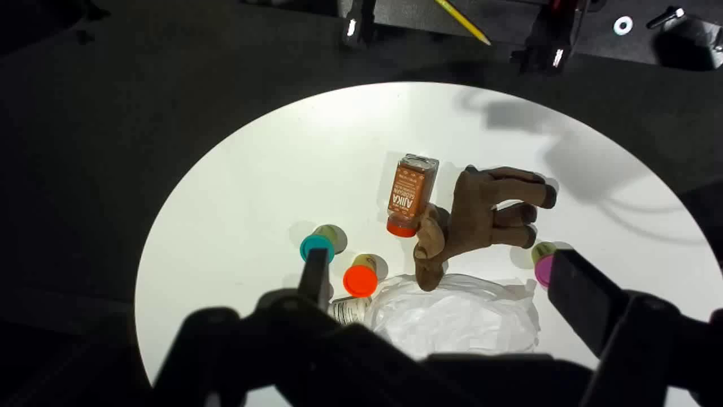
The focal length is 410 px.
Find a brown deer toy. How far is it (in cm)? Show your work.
Position in the image: (471, 212)
Edge pixels: (417, 242), (550, 184)
Size in pixels = √((550 - 417)² + (242 - 184)²) = 145 px
Real size ≈ 19.2 cm
Distance from the camera = focal length × real size / size in pixels = 410 × 19.2 / 145 = 54.3 cm
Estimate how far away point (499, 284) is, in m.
0.632
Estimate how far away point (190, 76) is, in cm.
141.5
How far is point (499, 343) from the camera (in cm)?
66.3
